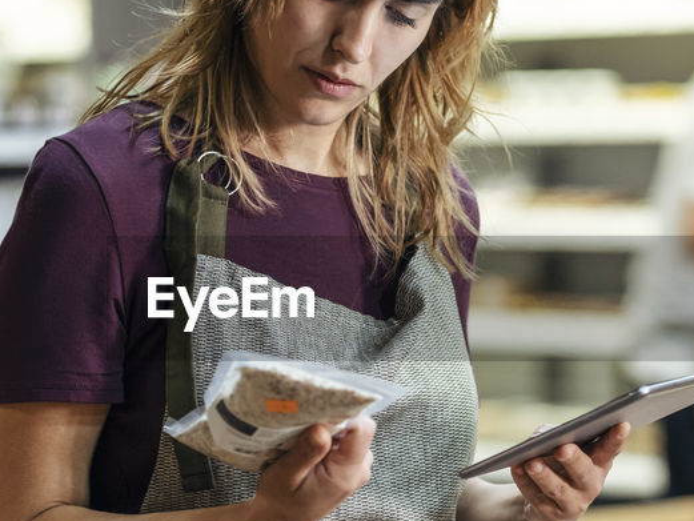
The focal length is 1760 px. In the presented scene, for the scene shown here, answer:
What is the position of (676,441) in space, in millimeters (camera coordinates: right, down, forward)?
(849, 467, 4535)

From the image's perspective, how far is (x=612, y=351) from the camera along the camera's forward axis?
603 centimetres

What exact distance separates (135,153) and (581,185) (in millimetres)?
5503

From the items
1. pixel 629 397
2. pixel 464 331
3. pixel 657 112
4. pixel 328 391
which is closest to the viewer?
pixel 328 391

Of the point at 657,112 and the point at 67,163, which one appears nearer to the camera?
the point at 67,163

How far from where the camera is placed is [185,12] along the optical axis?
4.49ft

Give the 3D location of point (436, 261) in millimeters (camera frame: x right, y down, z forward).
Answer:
(71, 1, 1409)

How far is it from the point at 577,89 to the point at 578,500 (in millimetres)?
4846

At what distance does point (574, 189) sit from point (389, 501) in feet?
17.4

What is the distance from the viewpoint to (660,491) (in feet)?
16.0

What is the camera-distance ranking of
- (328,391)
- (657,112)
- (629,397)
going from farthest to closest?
(657,112), (629,397), (328,391)

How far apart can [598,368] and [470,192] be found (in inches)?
152

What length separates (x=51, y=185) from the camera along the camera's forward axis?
1221 mm

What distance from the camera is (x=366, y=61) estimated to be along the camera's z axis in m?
1.29

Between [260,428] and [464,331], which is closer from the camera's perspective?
[260,428]

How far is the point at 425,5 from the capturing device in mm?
1306

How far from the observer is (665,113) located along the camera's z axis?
5827 mm

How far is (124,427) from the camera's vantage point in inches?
49.3

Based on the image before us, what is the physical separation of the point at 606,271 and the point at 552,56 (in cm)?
83

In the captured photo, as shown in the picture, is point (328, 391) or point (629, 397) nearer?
point (328, 391)

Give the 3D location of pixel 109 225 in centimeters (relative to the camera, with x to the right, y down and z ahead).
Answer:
(-16, -2, 122)

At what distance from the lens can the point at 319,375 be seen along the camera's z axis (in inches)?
41.0

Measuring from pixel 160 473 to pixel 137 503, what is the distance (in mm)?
35
